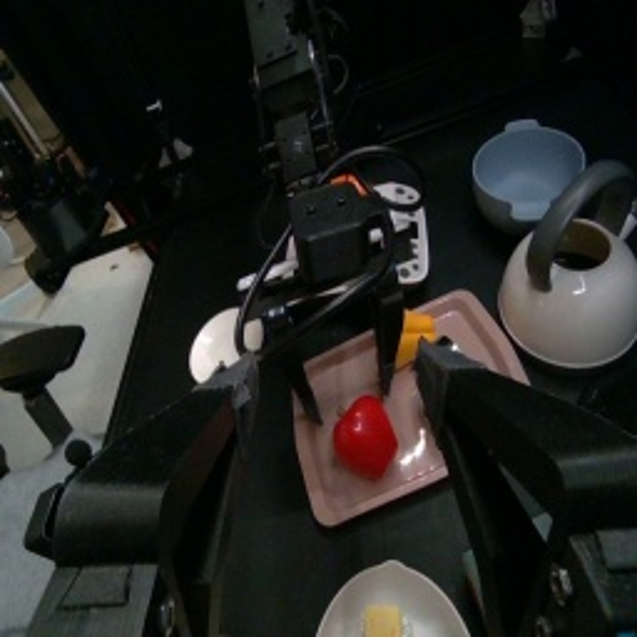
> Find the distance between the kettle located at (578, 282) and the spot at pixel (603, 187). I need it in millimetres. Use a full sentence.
The straight-line distance between the kettle located at (578, 282) and the spot at pixel (603, 187) is 66 millimetres.
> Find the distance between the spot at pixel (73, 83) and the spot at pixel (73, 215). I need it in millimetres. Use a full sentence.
The straight-line distance between the spot at pixel (73, 83) and the spot at pixel (73, 215) is 241 millimetres.
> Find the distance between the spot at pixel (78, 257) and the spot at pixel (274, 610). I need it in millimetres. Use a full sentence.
The straight-line distance between the spot at pixel (78, 257) and the spot at pixel (274, 610) is 670 millimetres.
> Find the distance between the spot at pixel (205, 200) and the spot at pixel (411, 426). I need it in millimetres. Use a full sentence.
The straight-line distance between the spot at pixel (205, 200) and the spot at pixel (411, 426) is 567 millimetres.
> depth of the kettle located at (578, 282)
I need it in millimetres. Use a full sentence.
The camera is separated from the kettle located at (578, 282) by 350 millimetres.
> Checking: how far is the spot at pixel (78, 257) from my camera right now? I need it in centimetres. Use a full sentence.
The spot at pixel (78, 257) appears at a camera distance of 76.0 centimetres.
